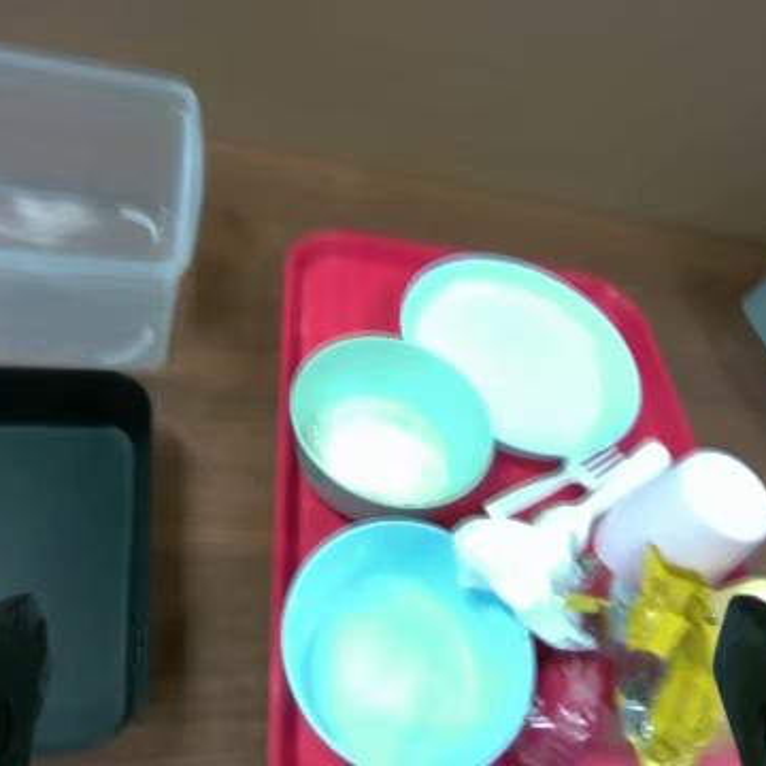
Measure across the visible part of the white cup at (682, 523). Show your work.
Real span ≈ 6.3 cm
Edge pixels: (654, 480), (719, 578)
Span in the image = sqrt((719 - 654)^2 + (578 - 480)^2) = 118 px
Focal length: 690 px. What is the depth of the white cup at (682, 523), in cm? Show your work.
Depth = focal length * real span / span in the image = 690 * 6.3 / 118 = 36.8 cm
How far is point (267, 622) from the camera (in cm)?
35.2
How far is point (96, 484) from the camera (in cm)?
36.9
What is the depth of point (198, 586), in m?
0.354
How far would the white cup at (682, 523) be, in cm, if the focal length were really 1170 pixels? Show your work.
Depth = focal length * real span / span in the image = 1170 * 6.3 / 118 = 62.5 cm
